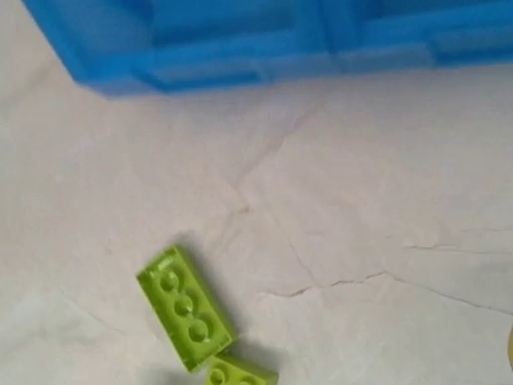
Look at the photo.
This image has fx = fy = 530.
<question>Tell me whether the jaws would still fall short of the green bricks once pushed 10 inches along their axis.</question>
<answer>no</answer>
<question>The green bricks - right of the hand or not?</question>
<answer>no</answer>
